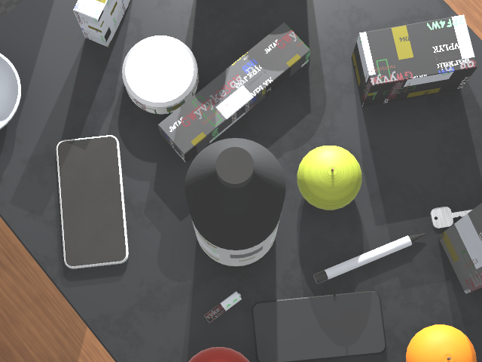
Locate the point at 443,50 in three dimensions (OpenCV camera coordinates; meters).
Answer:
(0.219, -0.140, 0.988)

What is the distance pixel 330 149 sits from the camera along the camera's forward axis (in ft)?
3.229

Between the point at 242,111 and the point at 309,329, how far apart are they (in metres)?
0.252

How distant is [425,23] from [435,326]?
32.4 centimetres

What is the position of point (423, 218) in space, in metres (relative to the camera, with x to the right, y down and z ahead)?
(0.205, 0.042, 1.025)

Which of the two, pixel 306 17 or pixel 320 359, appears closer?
pixel 320 359

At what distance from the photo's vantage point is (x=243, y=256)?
906 mm

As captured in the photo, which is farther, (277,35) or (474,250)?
(277,35)

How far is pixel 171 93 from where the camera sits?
3.348ft

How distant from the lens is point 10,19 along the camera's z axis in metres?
1.077

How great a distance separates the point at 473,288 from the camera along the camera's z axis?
969 millimetres

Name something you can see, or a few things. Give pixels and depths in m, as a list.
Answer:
- can [160,74]: 1.025 m
- battery [223,307]: 0.993 m

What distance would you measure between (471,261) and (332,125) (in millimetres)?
226

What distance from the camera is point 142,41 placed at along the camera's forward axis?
3.393ft

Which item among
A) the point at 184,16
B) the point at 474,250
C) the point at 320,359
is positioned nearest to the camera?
the point at 474,250

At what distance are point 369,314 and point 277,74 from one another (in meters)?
0.283

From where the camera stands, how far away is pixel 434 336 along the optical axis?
93.8 centimetres

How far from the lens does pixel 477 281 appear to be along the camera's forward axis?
0.944 m
